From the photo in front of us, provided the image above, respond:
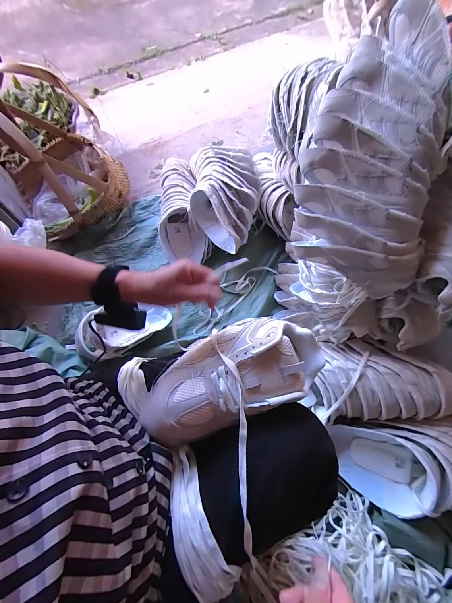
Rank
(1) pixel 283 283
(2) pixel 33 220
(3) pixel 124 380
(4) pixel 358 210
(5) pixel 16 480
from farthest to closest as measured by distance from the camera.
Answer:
(2) pixel 33 220 → (1) pixel 283 283 → (4) pixel 358 210 → (3) pixel 124 380 → (5) pixel 16 480

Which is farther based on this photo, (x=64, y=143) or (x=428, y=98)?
(x=64, y=143)

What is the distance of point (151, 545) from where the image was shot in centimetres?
27.4

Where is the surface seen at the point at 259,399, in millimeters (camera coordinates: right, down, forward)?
(44, 126, 332)

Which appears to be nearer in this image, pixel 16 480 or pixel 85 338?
pixel 16 480

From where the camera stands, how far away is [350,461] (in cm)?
63.1

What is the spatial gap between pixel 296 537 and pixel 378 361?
0.43m

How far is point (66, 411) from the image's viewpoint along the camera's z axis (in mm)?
230

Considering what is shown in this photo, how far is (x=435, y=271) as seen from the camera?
1.489 feet

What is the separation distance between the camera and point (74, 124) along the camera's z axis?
1.11 meters

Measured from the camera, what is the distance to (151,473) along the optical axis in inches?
12.32

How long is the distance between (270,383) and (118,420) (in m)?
0.20

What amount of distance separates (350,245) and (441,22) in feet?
1.14

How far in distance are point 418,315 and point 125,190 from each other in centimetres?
104.3

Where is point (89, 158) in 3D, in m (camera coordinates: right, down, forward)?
(-0.559, -0.584, 1.052)

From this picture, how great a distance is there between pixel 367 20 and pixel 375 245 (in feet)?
4.53

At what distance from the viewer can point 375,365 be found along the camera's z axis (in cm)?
58.8

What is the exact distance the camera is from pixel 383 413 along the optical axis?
1.919 feet

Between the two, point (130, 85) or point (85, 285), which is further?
point (130, 85)

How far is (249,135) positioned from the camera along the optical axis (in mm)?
1335

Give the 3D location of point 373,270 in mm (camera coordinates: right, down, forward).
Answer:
(270, -57, 469)

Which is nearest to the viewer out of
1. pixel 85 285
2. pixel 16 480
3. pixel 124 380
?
pixel 16 480

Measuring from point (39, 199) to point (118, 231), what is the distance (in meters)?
0.33
